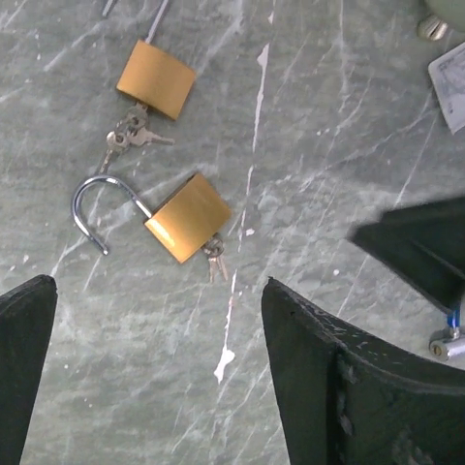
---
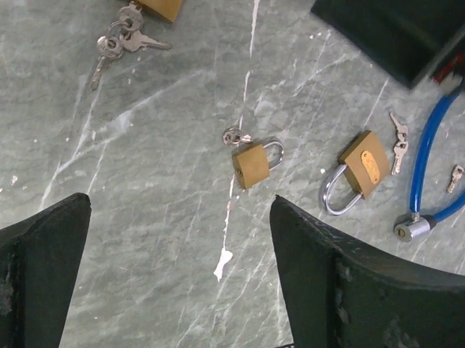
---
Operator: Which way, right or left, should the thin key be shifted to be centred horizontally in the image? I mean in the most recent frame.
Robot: Left
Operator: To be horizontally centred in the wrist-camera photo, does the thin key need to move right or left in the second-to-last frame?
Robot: Right
